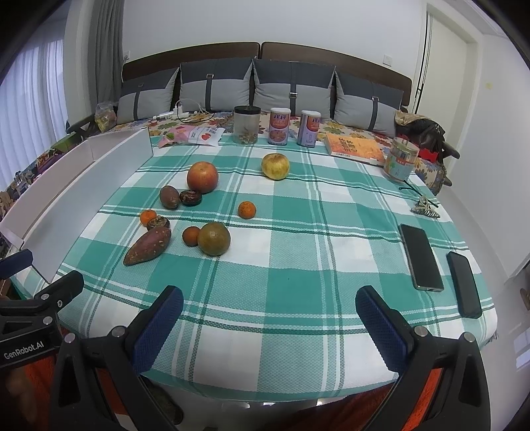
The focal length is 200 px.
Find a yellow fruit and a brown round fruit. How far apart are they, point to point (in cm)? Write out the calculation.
Yellow fruit: pixel (275, 165), depth ≈ 43.7 cm
Brown round fruit: pixel (214, 235), depth ≈ 27.5 cm
Gap across the image ≈ 17.3 cm
Depth gap = 43.7 - 27.5 = 16.2 cm
Distance = √(gap across the image² + depth gap²) = √(17.3² + 16.2²) = 23.7 cm
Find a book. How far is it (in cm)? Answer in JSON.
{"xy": [365, 150], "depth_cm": 61.9}
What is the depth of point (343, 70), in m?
1.137
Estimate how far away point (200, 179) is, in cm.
38.2
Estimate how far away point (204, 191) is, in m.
0.400
